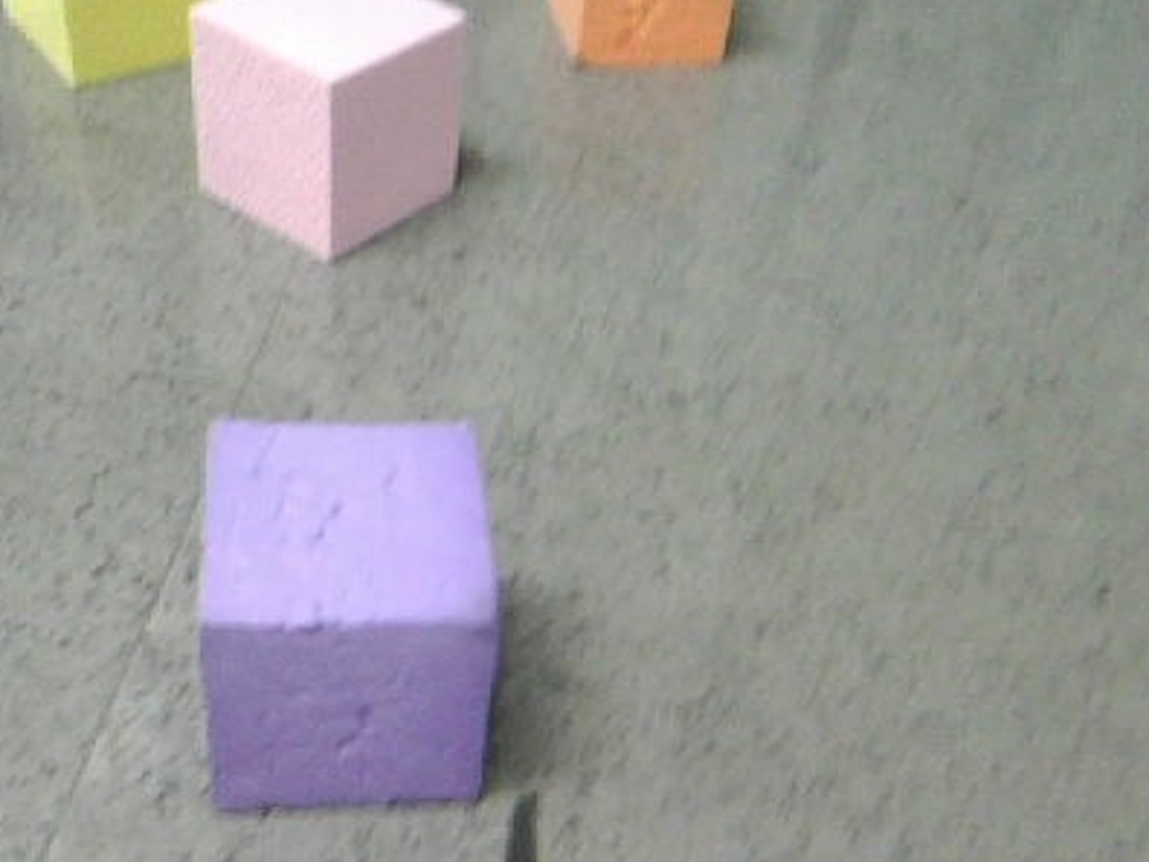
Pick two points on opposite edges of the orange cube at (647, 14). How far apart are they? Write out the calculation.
Physical size: about 6.7 cm
Opposite edges: (555, 14), (729, 14)
Apparent size = 729 - 555 = 174 px
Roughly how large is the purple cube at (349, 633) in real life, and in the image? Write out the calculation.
Physical size: about 8.0 cm
Opposite edges: (349, 428), (349, 802)
Apparent size = 802 - 428 = 374 px
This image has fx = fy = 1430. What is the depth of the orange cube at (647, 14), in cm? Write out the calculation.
Depth = focal length * physical size / apparent size = 1430 * 6.7 / 174 = 55.1 cm
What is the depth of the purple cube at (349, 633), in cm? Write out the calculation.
Depth = focal length * physical size / apparent size = 1430 * 8.0 / 374 = 30.6 cm
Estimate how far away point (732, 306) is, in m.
0.45
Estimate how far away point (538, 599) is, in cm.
36.0
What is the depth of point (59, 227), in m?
0.46
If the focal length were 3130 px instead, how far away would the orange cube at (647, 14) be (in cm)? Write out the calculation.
Depth = focal length * physical size / apparent size = 3130 * 6.7 / 174 = 120.5 cm
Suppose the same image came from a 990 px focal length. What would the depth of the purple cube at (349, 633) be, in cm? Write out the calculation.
Depth = focal length * physical size / apparent size = 990 * 8.0 / 374 = 21.2 cm
